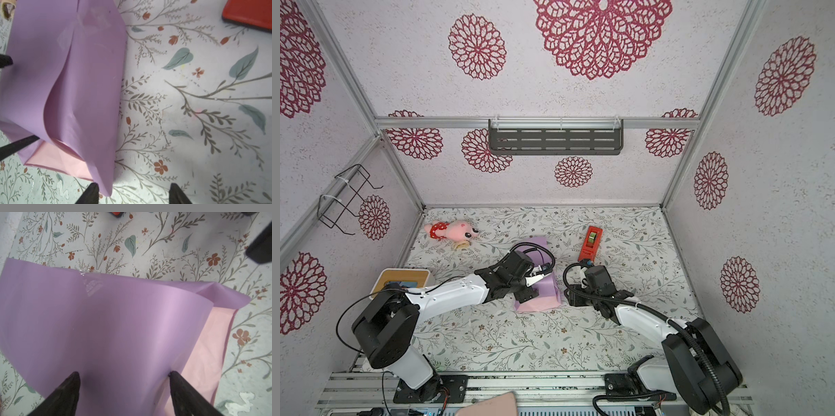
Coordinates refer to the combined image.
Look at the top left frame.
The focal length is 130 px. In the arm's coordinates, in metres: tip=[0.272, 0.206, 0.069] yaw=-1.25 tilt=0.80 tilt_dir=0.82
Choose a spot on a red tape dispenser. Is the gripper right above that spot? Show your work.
Red tape dispenser: at (269, 14)
Where the gripper would land: (155, 175)
Gap right in the picture ≈ 0.107 m
Gap up in the picture ≈ 0.127 m
Picture right, in the arm's axes = (cos(yaw), sin(yaw)) = (cos(-1.25), sin(-1.25)) = (0.315, -0.949)
Picture up, in the arm's axes = (-sin(yaw), cos(yaw)) = (0.949, 0.315)
Move = gap right · picture right + gap up · picture up = 0.107 · (0.315, -0.949) + 0.127 · (0.949, 0.315) = (0.154, -0.062) m
Goal = tip + move = (0.272, 0.206) + (0.154, -0.062) = (0.426, 0.144) m
Length of the move = √(0.154² + (-0.062)²) = 0.166 m
Lined up (within 0.02 m)? 0.166 ≥ 0.02, so no
